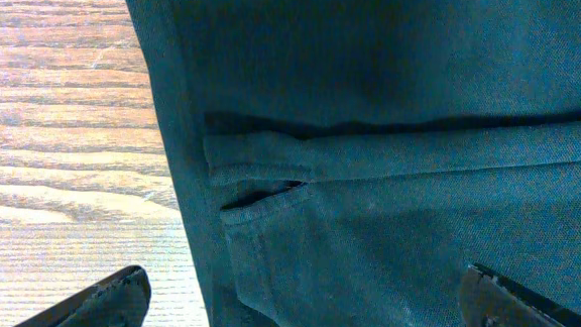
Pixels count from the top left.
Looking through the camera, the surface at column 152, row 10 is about 161 mm away.
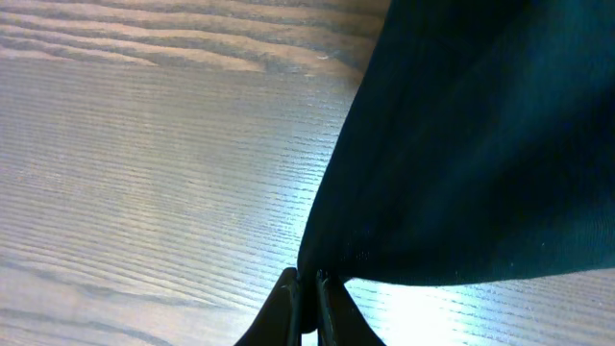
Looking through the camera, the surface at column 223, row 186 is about 219 mm away.
